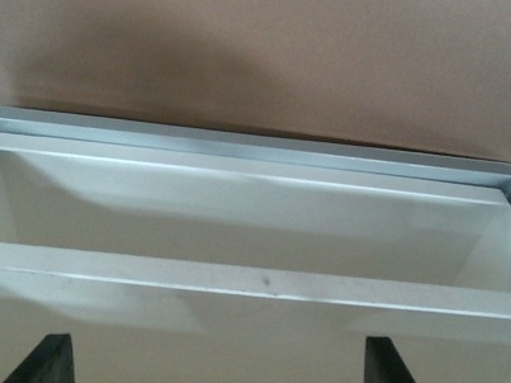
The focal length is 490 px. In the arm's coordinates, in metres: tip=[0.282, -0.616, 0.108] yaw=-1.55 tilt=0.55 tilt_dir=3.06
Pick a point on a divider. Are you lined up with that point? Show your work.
Divider: pixel (221, 293)
Where the gripper would land: (226, 311)
Error right in the picture ≈ -0.002 m
Error up in the picture ≈ 0.010 m
Picture right, in the arm's axes = (cos(yaw), sin(yaw)) = (cos(-1.55), sin(-1.55)) = (0.021, -1.000)
Picture up, in the arm's axes = (-sin(yaw), cos(yaw)) = (1.000, 0.021)
Move = error right × picture right + error up × picture up = -0.002 × (0.021, -1.000) + 0.010 × (1.000, 0.021) = (0.010, 0.002) m
Target = tip + move = (0.282, -0.616) + (0.010, 0.002) = (0.292, -0.614) m
Distance to move = √(0.010² + 0.002²) = 0.010 m
Lined up (within 0.02 m)? 0.010 < 0.02, so yes
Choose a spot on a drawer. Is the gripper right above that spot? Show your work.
Drawer: pixel (221, 137)
Where the gripper would land: (226, 311)
Error right in the picture ≈ -0.010 m
Error up in the picture ≈ 0.022 m
Picture right, in the arm's axes = (cos(yaw), sin(yaw)) = (cos(-1.55), sin(-1.55)) = (0.021, -1.000)
Picture up, in the arm's axes = (-sin(yaw), cos(yaw)) = (1.000, 0.021)
Move = error right × picture right + error up × picture up = -0.010 × (0.021, -1.000) + 0.022 × (1.000, 0.021) = (0.022, 0.010) m
Target = tip + move = (0.282, -0.616) + (0.022, 0.010) = (0.304, -0.606) m
Distance to move = √(0.022² + 0.010²) = 0.024 m
Lined up (within 0.02 m)? 0.024 ≥ 0.02, so no
